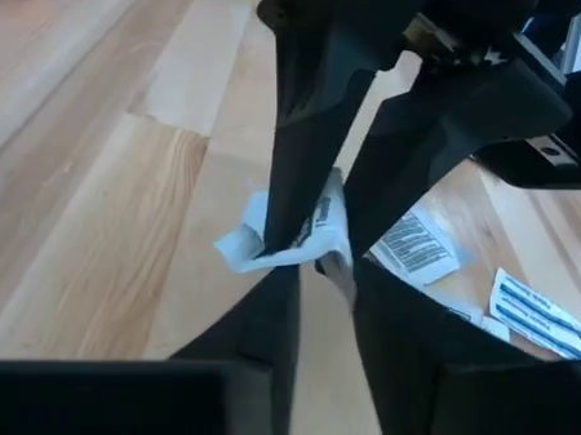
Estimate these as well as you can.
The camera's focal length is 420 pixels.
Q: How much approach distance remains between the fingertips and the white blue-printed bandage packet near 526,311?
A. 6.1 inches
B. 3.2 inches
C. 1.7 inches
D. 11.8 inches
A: B.
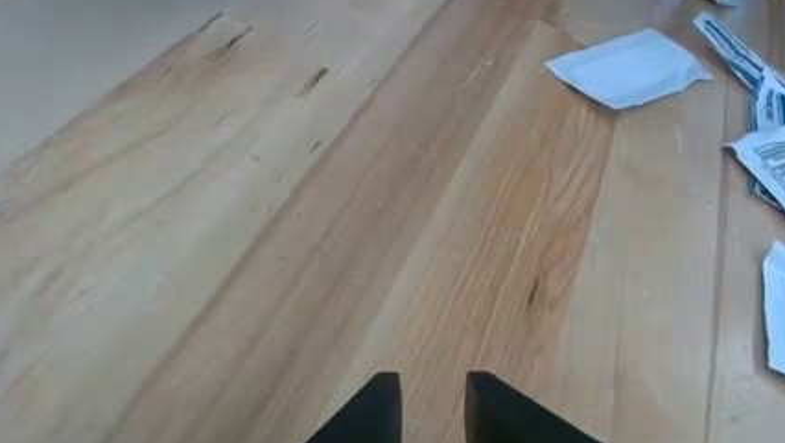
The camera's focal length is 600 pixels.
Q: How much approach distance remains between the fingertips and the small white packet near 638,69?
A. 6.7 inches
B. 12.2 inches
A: A.
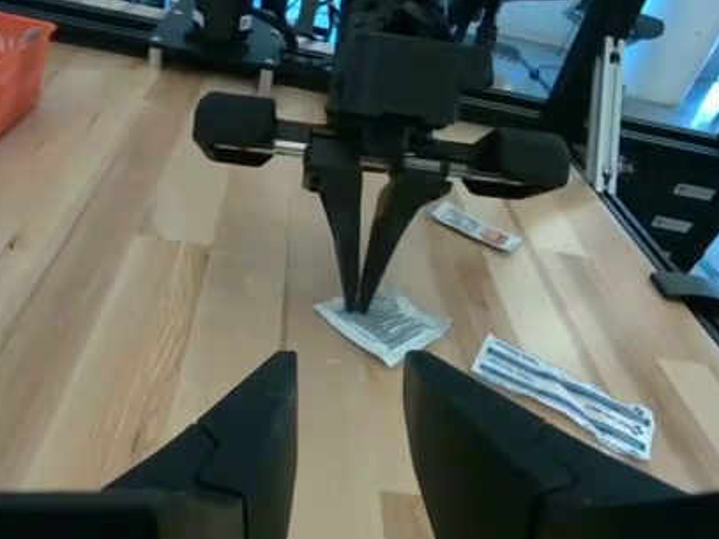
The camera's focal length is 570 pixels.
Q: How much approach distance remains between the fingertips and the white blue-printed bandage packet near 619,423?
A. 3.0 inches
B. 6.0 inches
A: B.
